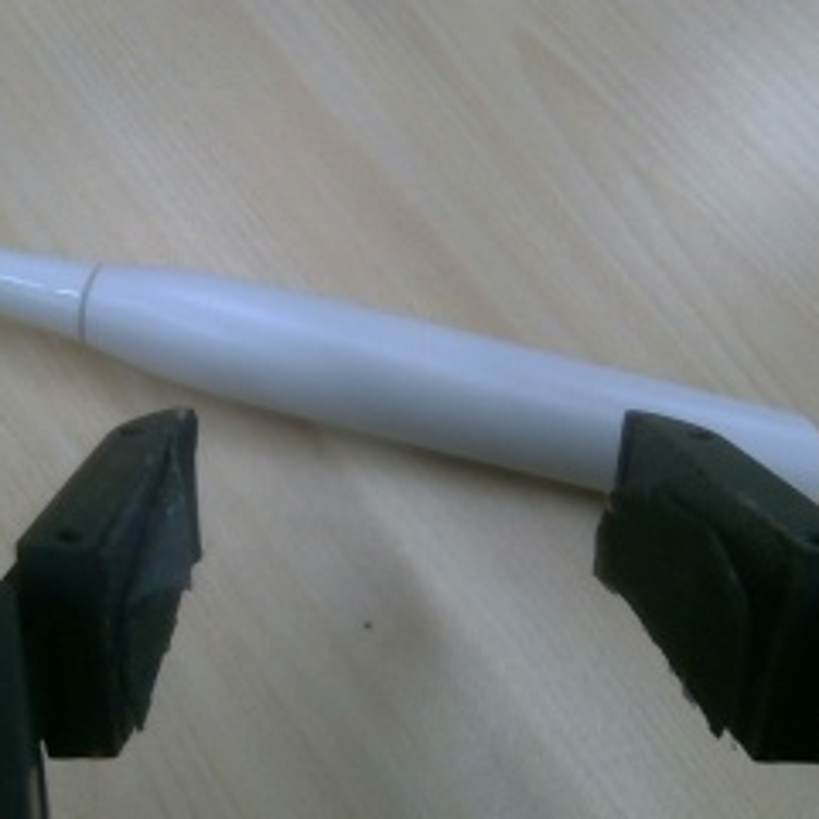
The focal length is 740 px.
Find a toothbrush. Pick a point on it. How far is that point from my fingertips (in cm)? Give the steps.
Where the fingertips would meet: pixel (395, 452), depth: about 11.2 cm
Toothbrush: pixel (298, 349), depth: about 14.7 cm
Ahead = object depth - fingertip depth = 14.7 - 11.2 = 3.5 cm
Right of the fingertips: about -1.6 cm
Down from the fingertips: about -1.8 cm
Distance = sqrt(ahead^2 + right^2 + down^2) = sqrt(3.5^2 + (-1.6)^2 + (-1.8)^2) = 4.2 cm
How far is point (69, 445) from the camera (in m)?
0.15
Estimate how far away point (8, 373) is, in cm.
15.4
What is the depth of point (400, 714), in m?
0.14
